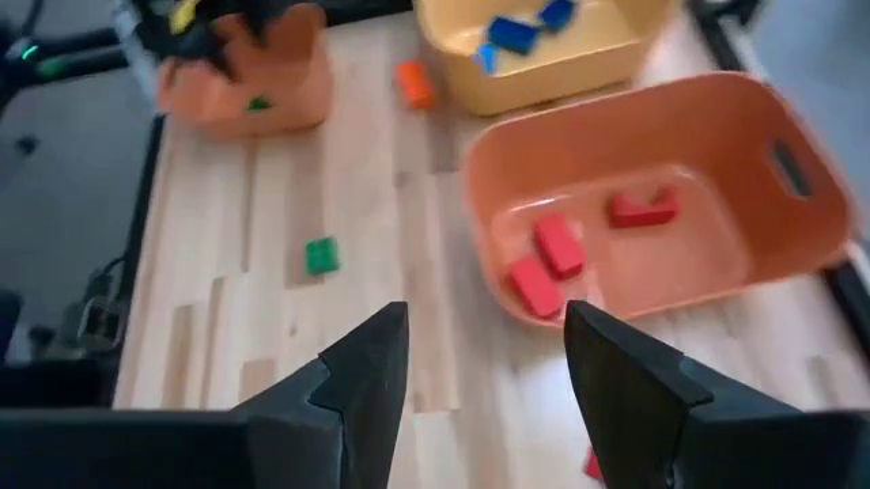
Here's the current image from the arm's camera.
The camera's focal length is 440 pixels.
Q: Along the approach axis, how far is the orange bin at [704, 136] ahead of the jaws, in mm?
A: 346 mm.
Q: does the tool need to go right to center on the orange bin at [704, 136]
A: Yes.
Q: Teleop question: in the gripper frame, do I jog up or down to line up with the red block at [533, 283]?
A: Down.
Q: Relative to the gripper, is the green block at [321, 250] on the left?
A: Yes.
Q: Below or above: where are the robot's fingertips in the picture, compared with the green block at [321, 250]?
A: Below.
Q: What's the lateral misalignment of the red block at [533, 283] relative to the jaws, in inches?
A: Right by 3.1 in.
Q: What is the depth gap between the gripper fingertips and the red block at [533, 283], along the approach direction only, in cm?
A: 28.3 cm.
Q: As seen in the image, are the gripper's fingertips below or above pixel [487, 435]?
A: Above.
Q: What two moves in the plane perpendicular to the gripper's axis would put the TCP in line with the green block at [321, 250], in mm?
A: Left by 139 mm, down by 113 mm.
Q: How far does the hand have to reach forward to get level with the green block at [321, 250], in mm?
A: 349 mm.
